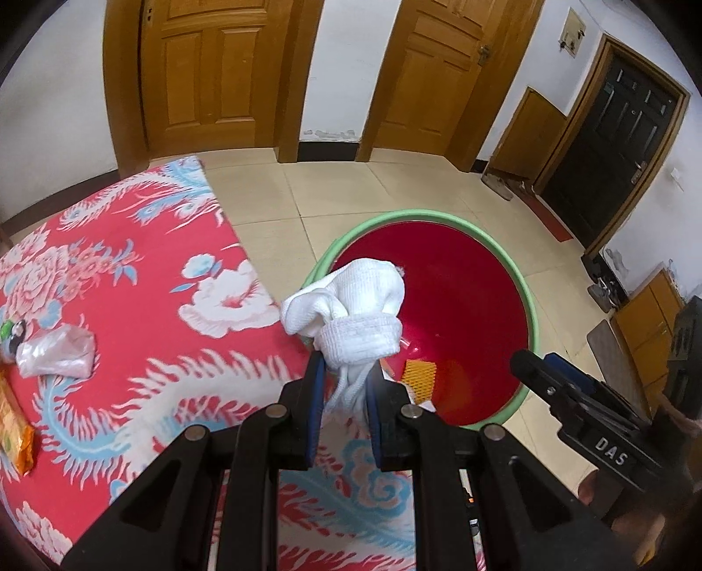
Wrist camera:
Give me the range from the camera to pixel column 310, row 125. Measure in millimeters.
1185 mm.
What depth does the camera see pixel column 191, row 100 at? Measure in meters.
0.989 m.
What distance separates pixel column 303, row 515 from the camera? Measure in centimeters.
10.2 cm.
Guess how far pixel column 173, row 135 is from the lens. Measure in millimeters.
1100 mm.
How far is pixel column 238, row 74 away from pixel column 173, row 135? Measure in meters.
0.503 m.
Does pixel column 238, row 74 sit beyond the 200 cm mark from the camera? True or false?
False.
